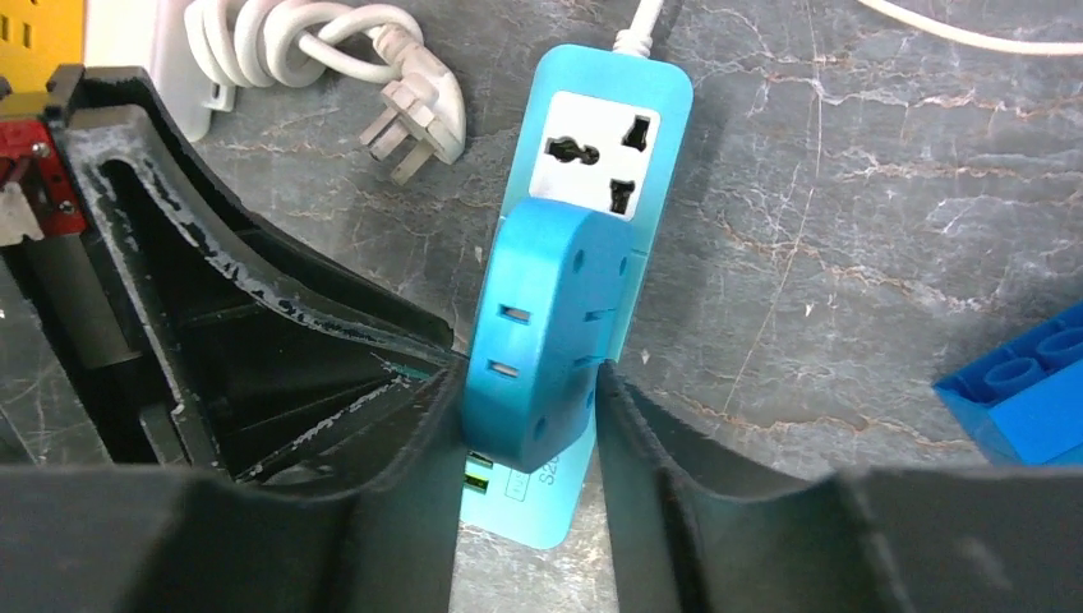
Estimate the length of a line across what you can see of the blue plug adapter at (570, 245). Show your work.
Actual span: about 15.5 cm
Edges: (493, 532), (623, 54)
Span in the image = sqrt((623 - 493)^2 + (532 - 54)^2) = 495 px
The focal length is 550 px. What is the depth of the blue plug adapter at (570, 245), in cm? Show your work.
Distance from the camera = focal length * actual span / span in the image = 550 * 15.5 / 495 = 17.2 cm
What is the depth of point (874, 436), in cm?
18.6
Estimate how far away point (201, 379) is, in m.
0.114
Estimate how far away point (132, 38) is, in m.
0.199
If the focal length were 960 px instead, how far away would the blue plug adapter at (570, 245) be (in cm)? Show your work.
Distance from the camera = focal length * actual span / span in the image = 960 * 15.5 / 495 = 30.1 cm
